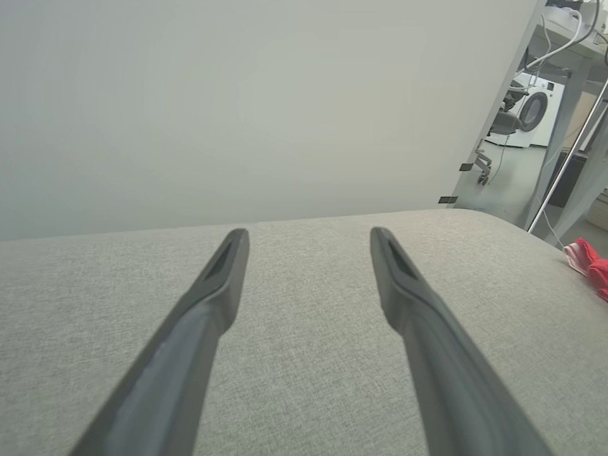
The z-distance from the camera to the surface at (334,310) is 0.26 meters.
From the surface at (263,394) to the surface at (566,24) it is 1.28 meters.
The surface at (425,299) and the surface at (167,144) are 0.51 meters apart.
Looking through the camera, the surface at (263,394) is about 0.19 meters away.
